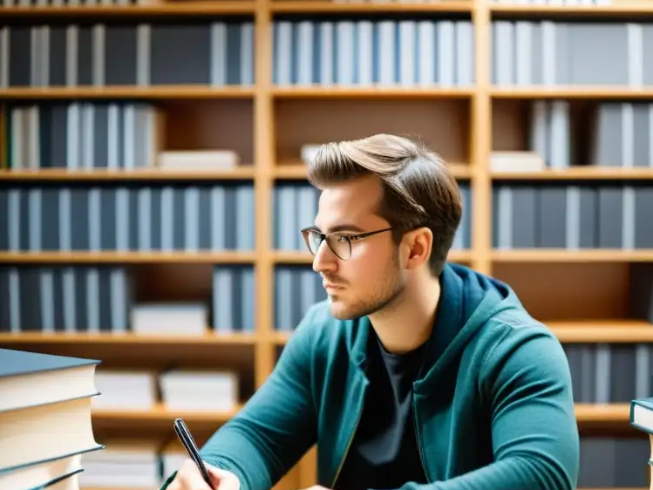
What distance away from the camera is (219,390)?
2.95m

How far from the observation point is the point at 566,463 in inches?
44.7

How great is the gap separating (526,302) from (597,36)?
1008 millimetres

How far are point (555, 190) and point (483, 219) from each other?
0.88ft

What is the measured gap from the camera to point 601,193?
287 centimetres

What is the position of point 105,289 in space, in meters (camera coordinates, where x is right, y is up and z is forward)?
(-0.78, -0.16, 3.00)

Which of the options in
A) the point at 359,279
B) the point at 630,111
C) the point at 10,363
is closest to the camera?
the point at 10,363

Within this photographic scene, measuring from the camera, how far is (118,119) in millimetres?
2992

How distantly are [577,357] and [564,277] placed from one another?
43 cm

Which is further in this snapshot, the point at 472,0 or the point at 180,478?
the point at 472,0

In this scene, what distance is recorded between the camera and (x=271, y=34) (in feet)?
9.68

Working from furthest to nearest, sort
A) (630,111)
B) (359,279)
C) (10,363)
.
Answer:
(630,111) → (359,279) → (10,363)

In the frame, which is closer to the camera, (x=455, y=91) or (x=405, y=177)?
(x=405, y=177)

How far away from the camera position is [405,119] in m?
3.22

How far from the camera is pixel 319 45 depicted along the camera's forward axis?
293cm

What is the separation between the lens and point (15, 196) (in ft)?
9.88

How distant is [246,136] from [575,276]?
138 centimetres

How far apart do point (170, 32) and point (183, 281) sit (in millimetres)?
917

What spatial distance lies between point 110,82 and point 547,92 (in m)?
1.51

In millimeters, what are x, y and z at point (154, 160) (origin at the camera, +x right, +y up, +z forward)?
(-610, 299, 3042)

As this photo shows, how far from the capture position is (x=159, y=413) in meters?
2.91

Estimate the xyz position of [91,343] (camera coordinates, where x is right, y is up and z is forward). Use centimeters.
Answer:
(-92, -39, 334)

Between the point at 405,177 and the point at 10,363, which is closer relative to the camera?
the point at 10,363
